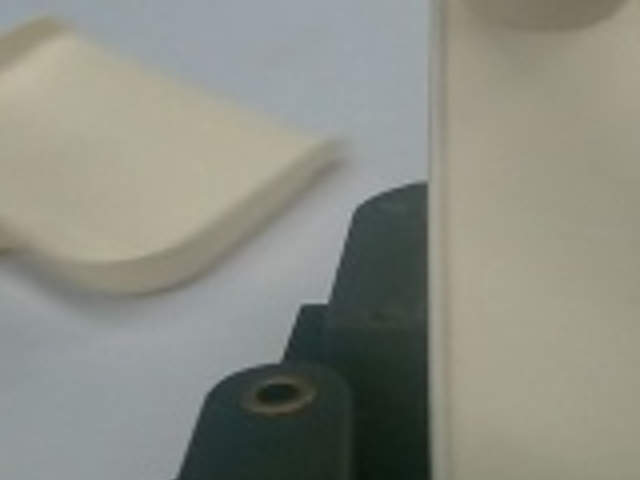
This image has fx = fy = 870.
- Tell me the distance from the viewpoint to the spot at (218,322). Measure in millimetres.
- Looks like 283 millimetres.
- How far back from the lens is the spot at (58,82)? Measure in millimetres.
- 399 millimetres from the camera.
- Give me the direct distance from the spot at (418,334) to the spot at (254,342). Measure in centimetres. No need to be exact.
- roughly 20 centimetres
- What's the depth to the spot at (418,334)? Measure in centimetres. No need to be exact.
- Maybe 8 centimetres.
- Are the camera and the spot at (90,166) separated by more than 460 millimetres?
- no
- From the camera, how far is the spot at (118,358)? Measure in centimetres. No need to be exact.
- Around 28 centimetres.
